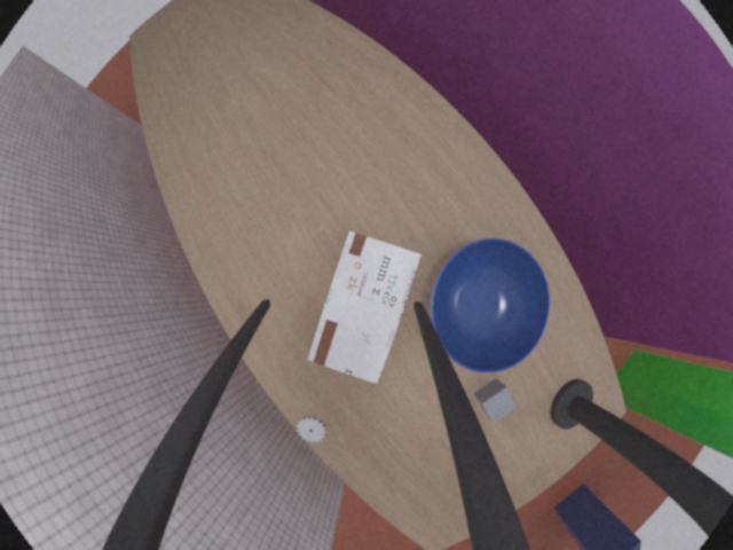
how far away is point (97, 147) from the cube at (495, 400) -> 1.357 m.
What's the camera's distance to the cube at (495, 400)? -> 0.304 m.
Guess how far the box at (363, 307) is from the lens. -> 0.330 m.
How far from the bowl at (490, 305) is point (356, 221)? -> 0.222 m.
